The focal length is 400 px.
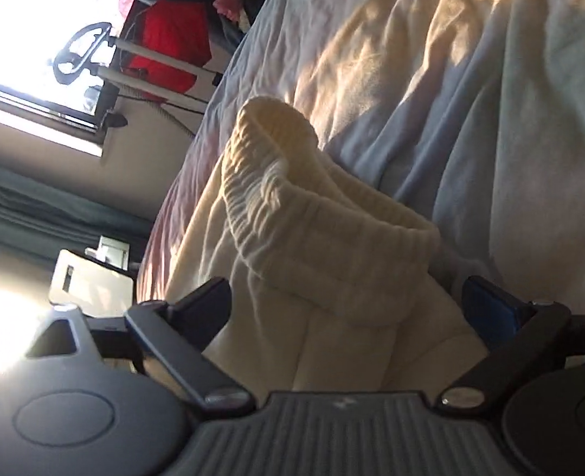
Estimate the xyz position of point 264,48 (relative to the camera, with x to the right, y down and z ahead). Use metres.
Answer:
(-0.044, -0.261, 0.516)

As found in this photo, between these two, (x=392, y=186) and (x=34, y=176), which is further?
(x=34, y=176)

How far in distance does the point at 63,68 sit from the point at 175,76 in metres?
0.413

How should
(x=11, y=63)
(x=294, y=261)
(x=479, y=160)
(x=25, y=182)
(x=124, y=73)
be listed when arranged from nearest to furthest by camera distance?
1. (x=294, y=261)
2. (x=479, y=160)
3. (x=124, y=73)
4. (x=11, y=63)
5. (x=25, y=182)

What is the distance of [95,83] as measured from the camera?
1718 mm

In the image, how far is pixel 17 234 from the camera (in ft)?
6.013

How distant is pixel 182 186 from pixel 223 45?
0.958 meters

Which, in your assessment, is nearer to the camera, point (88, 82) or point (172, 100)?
point (172, 100)

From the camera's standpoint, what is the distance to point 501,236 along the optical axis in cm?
16.3

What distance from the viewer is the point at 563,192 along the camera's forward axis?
0.139m

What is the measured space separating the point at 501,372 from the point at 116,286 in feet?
5.698

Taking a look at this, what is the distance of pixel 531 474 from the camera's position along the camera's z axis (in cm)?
4.0

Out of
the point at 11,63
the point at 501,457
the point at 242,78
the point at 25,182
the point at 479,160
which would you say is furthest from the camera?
the point at 25,182

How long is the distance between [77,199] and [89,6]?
93.5 cm

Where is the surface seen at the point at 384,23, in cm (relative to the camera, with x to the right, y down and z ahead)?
(7.2, -17.4, 28.9)

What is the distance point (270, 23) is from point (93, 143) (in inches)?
64.70

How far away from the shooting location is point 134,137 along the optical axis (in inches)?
69.95

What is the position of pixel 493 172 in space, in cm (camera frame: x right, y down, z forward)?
(9.5, -3.0, 17.3)

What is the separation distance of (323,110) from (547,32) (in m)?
0.214

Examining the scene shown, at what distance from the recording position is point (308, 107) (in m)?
0.367

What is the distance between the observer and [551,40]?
148 millimetres

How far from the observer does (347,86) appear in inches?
12.22

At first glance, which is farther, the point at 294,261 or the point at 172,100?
the point at 172,100
